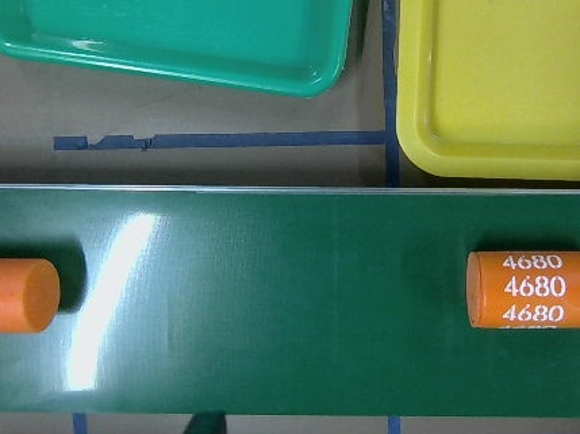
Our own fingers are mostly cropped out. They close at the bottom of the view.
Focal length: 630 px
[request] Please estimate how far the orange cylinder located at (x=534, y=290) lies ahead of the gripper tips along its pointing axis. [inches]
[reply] 8.3 inches from the fingertips.
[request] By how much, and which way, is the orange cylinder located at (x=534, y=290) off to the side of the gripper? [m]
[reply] 0.086 metres to the right.
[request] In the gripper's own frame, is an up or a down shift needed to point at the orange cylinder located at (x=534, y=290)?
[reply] Move down.
